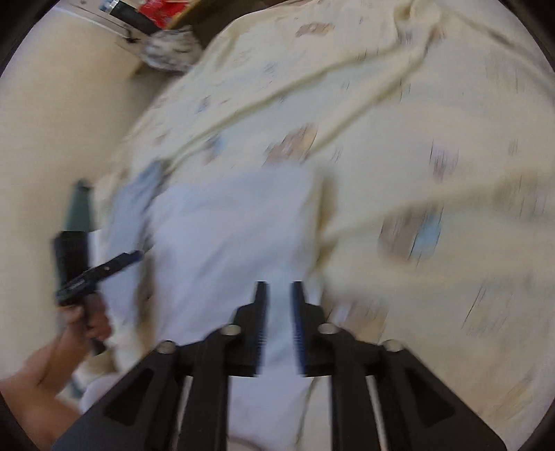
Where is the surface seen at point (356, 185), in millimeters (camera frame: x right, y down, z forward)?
(83, -48, 213)

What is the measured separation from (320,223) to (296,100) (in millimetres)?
197

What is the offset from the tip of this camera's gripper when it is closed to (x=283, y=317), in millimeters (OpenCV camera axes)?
(5, 60, 97)

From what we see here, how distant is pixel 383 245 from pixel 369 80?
0.22m

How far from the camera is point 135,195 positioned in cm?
50.3

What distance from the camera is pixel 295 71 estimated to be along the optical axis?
0.974 ft

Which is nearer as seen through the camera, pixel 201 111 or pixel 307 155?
pixel 307 155

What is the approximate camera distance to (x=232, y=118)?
0.36 metres

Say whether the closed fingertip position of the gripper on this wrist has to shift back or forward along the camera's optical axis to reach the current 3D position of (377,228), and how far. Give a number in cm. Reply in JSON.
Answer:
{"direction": "forward", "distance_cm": 6.5}

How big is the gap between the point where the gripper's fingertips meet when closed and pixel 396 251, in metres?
0.12

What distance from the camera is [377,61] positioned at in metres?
0.21

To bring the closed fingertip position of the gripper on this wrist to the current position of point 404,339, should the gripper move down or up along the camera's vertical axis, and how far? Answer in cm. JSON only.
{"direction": "down", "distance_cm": 6.7}

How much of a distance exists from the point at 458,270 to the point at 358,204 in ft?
0.41

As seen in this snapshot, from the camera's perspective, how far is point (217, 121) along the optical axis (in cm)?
39.7

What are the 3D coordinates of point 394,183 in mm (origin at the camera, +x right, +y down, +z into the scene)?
(117, -47, 189)

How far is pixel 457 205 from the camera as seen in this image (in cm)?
14.8

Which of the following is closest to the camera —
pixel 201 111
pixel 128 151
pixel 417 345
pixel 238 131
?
pixel 417 345

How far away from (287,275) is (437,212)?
0.560ft

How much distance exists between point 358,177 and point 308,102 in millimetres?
146

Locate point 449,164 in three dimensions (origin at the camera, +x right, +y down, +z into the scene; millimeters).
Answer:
(170, -65, 154)

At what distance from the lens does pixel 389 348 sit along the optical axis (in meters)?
0.07

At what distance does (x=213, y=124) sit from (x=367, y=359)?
47.2 cm

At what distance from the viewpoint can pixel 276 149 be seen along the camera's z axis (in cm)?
28.2

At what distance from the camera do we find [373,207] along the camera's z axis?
0.654 ft

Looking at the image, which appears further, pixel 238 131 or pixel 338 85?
pixel 238 131

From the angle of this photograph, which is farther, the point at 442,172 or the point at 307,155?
the point at 307,155

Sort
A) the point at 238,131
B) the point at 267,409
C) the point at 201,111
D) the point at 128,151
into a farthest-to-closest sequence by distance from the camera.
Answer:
the point at 128,151 > the point at 201,111 > the point at 238,131 > the point at 267,409
